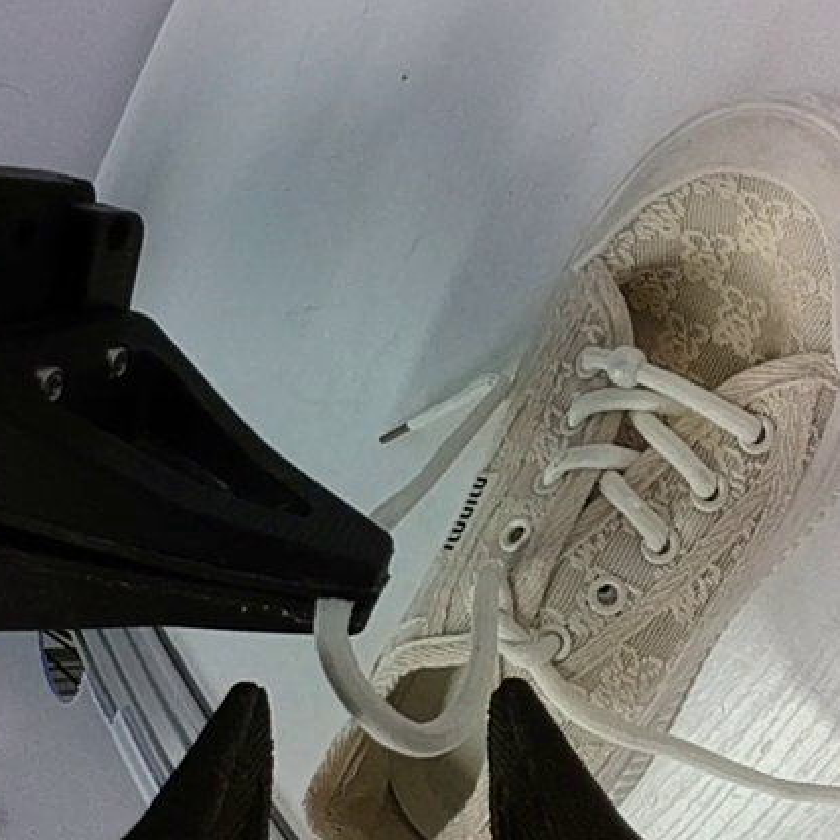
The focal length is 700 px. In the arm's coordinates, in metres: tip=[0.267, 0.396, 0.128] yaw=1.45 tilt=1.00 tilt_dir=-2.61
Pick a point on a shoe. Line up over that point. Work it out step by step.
Shoe: at (763, 246)
Going straight down, the gripper lands at: (593, 645)
Offset right in the image ≈ 0.043 m
Offset up in the image ≈ 0.088 m
Image right, in the arm's axes = (cos(yaw), sin(yaw)) = (cos(1.45), sin(1.45)) = (0.121, 0.993)
Image up, in the arm's axes = (-sin(yaw), cos(yaw)) = (-0.993, 0.121)
Move = offset right × image right + offset up × image up = 0.043 × (0.121, 0.993) + 0.088 × (-0.993, 0.121) = (-0.082, 0.053) m
Target = tip + move = (0.267, 0.396) + (-0.082, 0.053) = (0.185, 0.449) m
Length of the move = √((-0.082)² + 0.053²) = 0.098 m
Lined up before the move (within 0.02 m)? 0.098 ≥ 0.02, so no
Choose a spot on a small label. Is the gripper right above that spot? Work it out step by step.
Small label: at (483, 479)
Going straight down, the gripper lands at: (593, 645)
Offset right in the image ≈ -0.035 m
Offset up in the image ≈ 0.040 m
Image right, in the arm's axes = (cos(yaw), sin(yaw)) = (cos(1.45), sin(1.45)) = (0.121, 0.993)
Image up, in the arm's axes = (-sin(yaw), cos(yaw)) = (-0.993, 0.121)
Move = offset right × image right + offset up × image up = -0.035 × (0.121, 0.993) + 0.040 × (-0.993, 0.121) = (-0.044, -0.030) m
Target = tip + move = (0.267, 0.396) + (-0.044, -0.030) = (0.223, 0.366) m
Length of the move = √((-0.044)² + (-0.030)²) = 0.053 m
Lined up (within 0.02 m)? 0.053 ≥ 0.02, so no
